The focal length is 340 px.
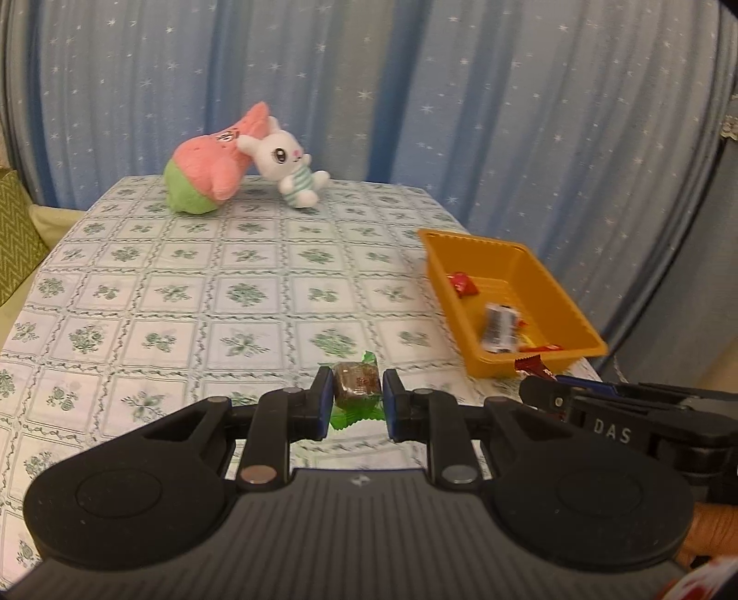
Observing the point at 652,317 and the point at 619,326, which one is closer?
the point at 652,317

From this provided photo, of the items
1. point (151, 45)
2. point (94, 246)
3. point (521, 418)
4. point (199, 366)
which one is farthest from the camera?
point (151, 45)

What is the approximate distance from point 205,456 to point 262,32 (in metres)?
0.925

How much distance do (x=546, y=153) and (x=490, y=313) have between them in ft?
2.236

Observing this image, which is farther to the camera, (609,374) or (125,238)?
(609,374)

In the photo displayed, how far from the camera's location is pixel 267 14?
0.626 meters

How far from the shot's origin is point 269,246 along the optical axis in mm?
521

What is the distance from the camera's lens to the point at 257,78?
2.402 ft

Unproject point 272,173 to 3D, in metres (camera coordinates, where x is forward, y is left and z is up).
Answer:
(0.578, 0.156, 0.211)

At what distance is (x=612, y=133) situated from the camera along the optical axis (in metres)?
0.789

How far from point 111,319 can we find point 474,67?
93.0 centimetres

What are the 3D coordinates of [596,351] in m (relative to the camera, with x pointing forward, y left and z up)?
(0.352, -0.294, -0.074)

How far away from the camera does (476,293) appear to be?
0.515 meters

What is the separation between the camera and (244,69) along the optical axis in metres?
0.711

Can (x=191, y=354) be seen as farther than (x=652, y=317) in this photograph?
No

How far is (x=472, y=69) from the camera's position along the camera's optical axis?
71.3 centimetres

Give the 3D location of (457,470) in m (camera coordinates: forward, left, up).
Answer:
(0.061, -0.020, -0.036)

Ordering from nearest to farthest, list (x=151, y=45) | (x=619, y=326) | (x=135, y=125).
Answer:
(x=151, y=45) → (x=135, y=125) → (x=619, y=326)

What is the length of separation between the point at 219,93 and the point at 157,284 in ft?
2.275

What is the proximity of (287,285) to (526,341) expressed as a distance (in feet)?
1.101

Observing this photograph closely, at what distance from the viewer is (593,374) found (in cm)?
41.0

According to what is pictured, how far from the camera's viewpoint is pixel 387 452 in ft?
0.949

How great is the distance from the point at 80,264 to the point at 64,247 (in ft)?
0.265
